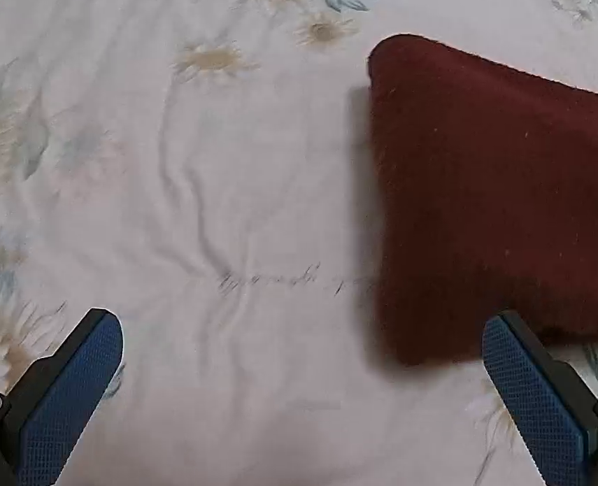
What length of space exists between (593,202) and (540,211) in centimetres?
4.9

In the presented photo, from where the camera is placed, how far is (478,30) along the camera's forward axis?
0.42 metres

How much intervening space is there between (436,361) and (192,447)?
16.0 centimetres

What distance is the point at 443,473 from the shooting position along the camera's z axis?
240mm

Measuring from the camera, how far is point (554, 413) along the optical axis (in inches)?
2.90

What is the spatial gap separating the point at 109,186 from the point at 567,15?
1.984 feet

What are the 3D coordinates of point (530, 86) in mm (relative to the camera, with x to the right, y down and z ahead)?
(188, -121, 295)

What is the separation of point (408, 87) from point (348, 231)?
0.11 m

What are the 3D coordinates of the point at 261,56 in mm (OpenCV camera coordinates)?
(-36, -177, 383)

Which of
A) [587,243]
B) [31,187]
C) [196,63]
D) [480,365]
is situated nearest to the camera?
[587,243]

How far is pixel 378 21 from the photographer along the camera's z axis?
1.355 feet

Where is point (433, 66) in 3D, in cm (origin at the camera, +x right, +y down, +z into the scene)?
(9.9, -12.5, 28.2)

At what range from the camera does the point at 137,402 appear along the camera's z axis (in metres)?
0.25

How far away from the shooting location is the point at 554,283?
22.2 centimetres

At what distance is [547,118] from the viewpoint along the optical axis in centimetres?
27.1

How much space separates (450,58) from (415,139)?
90 mm

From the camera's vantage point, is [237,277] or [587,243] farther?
[237,277]

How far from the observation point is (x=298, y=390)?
265 millimetres

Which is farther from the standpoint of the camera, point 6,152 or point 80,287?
point 6,152

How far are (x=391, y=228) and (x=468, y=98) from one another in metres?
0.11

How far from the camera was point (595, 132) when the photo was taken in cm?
26.8

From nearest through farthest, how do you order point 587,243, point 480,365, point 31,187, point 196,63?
1. point 587,243
2. point 480,365
3. point 31,187
4. point 196,63
